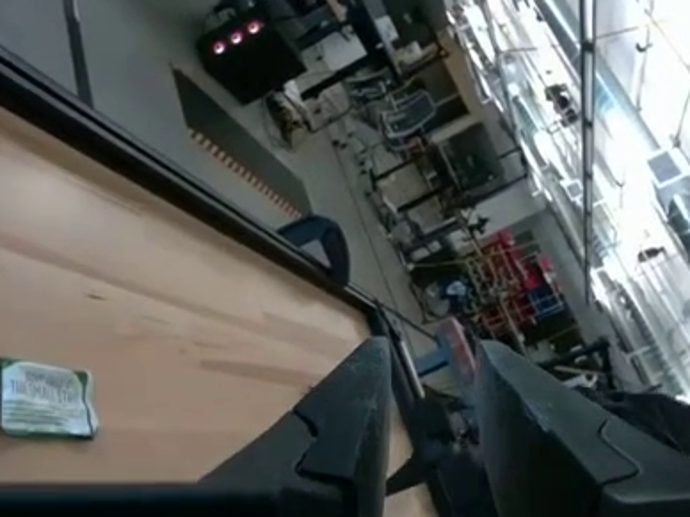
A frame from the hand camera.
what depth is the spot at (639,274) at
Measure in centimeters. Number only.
423.3

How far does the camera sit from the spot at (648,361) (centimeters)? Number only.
421.4

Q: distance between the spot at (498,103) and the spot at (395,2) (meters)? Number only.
1.151

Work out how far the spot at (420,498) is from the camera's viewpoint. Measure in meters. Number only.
0.685

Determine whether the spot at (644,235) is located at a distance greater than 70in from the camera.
Yep

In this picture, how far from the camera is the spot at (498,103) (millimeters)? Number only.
4553

